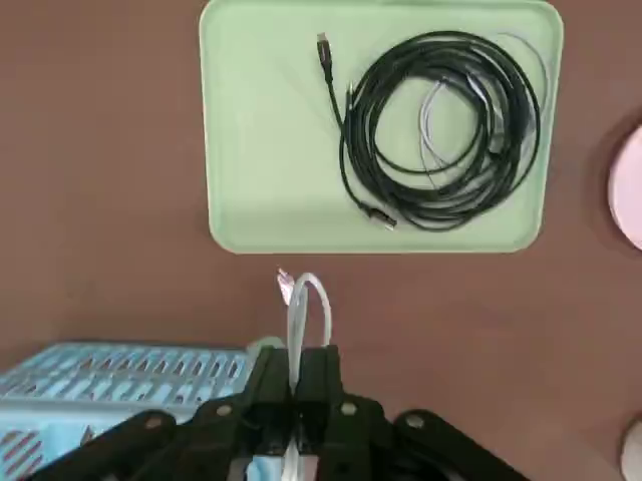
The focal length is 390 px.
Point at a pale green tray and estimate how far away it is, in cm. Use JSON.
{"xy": [277, 197], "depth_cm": 43.5}
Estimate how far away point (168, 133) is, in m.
0.417
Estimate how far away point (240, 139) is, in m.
0.421
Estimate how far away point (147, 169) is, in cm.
42.3
